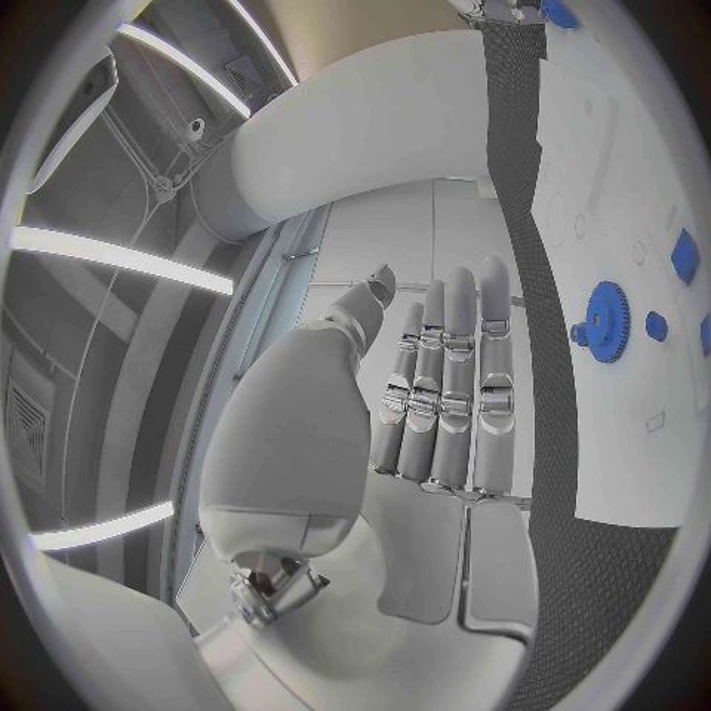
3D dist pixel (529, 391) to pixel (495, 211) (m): 1.08
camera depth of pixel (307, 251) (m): 2.18
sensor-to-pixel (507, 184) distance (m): 0.33
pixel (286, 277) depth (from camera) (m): 2.19
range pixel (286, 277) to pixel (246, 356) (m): 0.85
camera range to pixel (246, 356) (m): 1.91
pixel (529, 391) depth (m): 0.78
